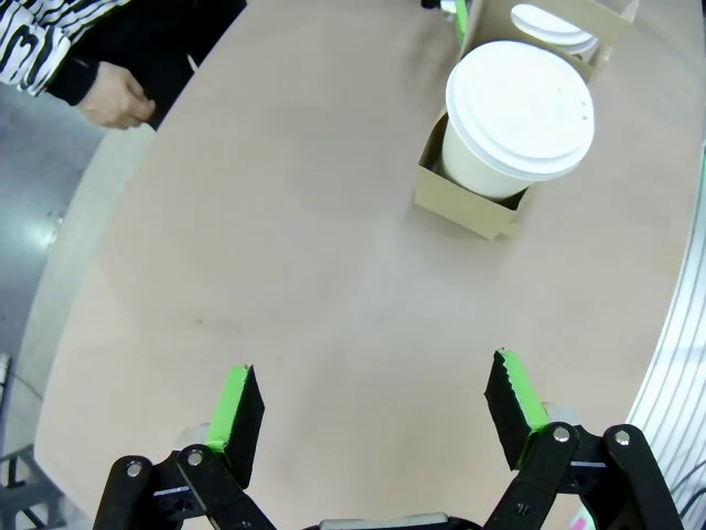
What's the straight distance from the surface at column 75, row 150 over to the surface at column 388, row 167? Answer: About 1.842 m, straight-line.
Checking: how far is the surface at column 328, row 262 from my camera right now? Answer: Maybe 0.379 m.
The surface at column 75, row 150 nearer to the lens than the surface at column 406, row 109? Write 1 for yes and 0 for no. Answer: 0
